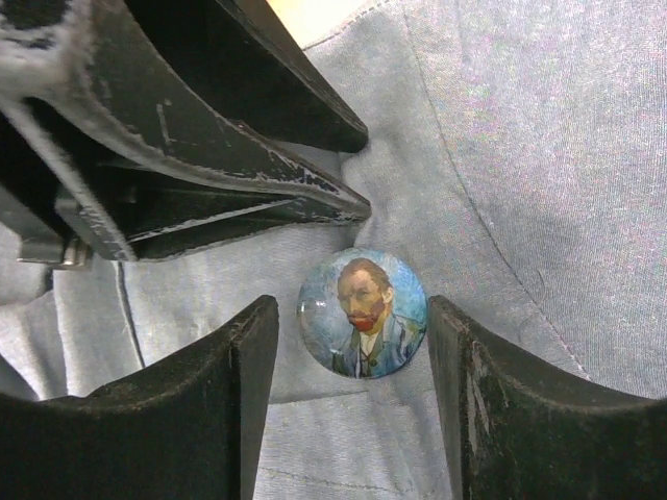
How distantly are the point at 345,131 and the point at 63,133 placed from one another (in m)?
0.10

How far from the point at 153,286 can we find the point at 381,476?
11.6 cm

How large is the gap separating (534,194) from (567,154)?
15mm

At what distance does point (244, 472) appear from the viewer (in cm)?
10.4

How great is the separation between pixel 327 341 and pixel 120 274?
4.50 inches

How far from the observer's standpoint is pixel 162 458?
0.204ft

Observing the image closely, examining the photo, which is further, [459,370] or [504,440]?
[459,370]

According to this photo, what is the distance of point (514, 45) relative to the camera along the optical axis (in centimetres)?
14.2

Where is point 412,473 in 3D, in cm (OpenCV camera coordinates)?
(2.6, 7.5, 14.9)

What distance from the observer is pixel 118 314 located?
206mm

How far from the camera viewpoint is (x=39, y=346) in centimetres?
19.5

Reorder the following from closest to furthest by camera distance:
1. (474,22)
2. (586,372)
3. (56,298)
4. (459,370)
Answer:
(459,370), (586,372), (474,22), (56,298)

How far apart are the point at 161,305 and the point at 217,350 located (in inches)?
4.09

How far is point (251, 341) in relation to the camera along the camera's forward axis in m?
0.11

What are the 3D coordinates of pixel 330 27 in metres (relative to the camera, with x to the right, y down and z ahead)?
(-0.001, -0.086, 0.177)

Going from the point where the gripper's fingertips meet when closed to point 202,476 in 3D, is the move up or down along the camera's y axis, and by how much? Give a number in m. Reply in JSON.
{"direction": "down", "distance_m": 0.021}

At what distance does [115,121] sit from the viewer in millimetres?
69

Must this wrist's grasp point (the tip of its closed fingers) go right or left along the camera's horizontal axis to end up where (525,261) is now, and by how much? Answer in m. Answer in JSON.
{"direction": "right", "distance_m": 0.051}

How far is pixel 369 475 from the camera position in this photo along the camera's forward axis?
0.15 metres

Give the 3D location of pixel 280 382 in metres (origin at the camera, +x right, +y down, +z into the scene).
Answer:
(-0.020, 0.051, 0.173)

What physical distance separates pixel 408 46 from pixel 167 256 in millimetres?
108

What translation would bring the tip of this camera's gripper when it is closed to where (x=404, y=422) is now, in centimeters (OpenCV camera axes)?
(1.8, 4.0, 0.1)

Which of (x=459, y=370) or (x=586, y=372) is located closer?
(x=459, y=370)

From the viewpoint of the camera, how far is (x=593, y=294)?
12.4cm

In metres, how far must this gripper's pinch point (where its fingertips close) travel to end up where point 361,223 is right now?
0.03

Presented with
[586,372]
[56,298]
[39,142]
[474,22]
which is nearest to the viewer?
[39,142]
